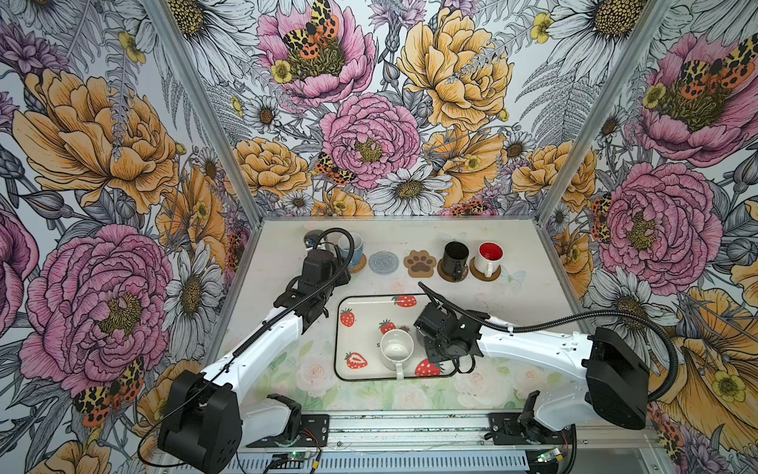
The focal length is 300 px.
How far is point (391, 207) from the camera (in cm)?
125.7
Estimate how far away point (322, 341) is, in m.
0.905
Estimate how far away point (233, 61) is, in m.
0.840
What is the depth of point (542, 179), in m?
1.155
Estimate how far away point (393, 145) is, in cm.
103.9
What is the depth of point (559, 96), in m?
0.920
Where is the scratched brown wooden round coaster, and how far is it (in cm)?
(440, 265), 107.5 cm
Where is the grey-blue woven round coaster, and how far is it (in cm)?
(381, 262), 109.4 cm
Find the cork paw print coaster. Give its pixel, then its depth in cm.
(419, 264), 109.8 cm
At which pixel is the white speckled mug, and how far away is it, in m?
(397, 346), 0.879 m
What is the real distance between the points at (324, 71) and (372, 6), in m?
0.206
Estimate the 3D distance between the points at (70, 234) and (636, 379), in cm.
97.6
